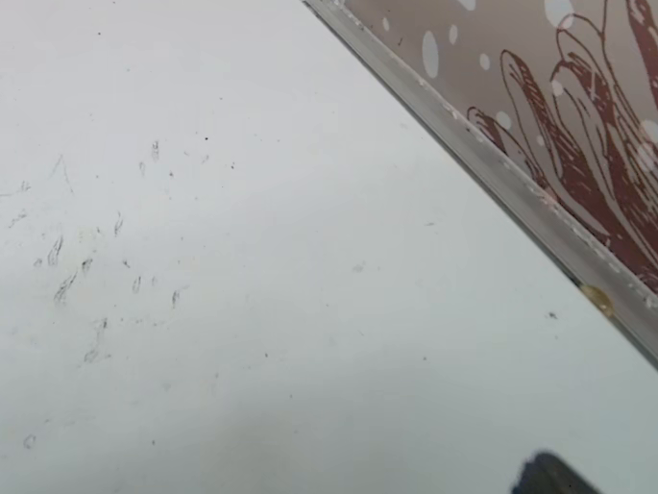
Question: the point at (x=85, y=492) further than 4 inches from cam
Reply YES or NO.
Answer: YES

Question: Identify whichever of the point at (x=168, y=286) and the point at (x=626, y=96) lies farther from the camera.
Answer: point at (x=626, y=96)

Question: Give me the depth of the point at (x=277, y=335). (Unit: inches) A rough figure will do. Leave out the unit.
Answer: 10

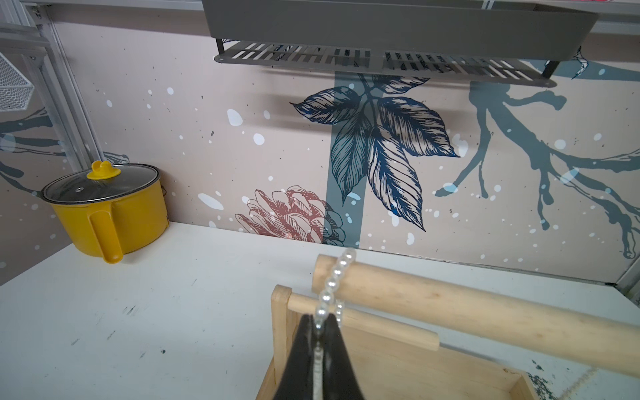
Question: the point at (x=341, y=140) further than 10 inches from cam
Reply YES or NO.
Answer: YES

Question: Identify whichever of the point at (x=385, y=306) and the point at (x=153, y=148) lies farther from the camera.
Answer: point at (x=153, y=148)

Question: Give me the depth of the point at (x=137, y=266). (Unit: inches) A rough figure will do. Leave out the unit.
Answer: 17

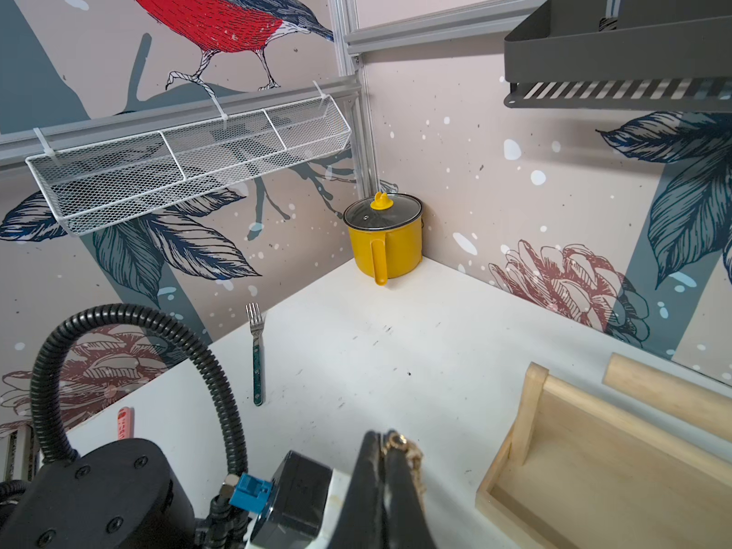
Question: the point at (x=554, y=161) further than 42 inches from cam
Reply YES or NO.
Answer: NO

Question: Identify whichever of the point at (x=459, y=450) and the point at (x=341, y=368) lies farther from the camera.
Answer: point at (x=341, y=368)

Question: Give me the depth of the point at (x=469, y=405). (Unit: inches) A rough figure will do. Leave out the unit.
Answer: 16

